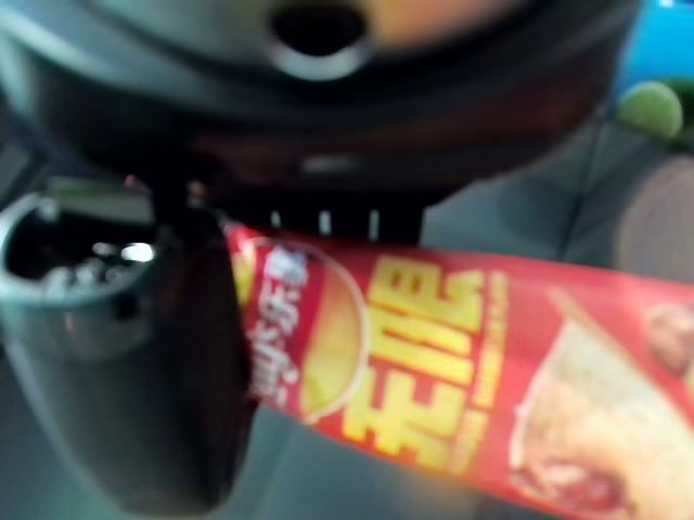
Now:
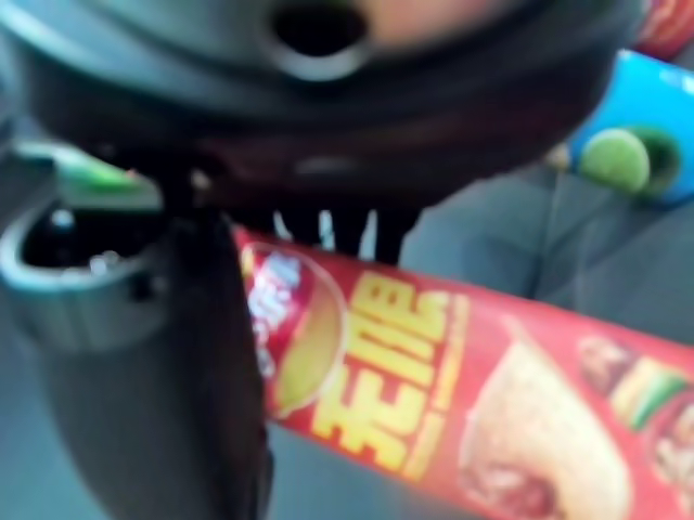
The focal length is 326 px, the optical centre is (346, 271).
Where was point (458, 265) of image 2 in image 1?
[496, 210]
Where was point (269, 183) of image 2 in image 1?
on the gripper
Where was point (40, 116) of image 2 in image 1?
on the gripper
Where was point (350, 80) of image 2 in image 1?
on the gripper
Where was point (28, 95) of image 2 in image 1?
on the gripper
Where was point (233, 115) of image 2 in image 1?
on the gripper
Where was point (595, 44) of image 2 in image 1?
on the gripper
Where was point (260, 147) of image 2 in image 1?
on the gripper
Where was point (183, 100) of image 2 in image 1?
on the gripper
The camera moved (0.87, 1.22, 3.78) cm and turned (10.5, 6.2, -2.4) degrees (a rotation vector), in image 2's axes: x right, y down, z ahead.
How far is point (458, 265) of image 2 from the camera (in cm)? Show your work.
In image 1: (496, 210)
Lens distortion: small
Without the rotation = (496, 210) rotated by (-10.5, -6.2, 2.4) degrees = (454, 277)
Parallax in y = 277 - 265 = 12 px
Pixels from centre = 277 - 271 = 6 px
Depth = (focal length · move down - pixels from centre · move ahead) / parallax = (326 · 1.22 - 6 · 3.78) / 12 = (397.72 - 22.68) / 12 = 375.04 / 12 = 31.3 cm
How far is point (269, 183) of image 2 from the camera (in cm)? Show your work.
In image 1: it moves with the camera, so can't triangulate
Depth ≈ 6.3 cm
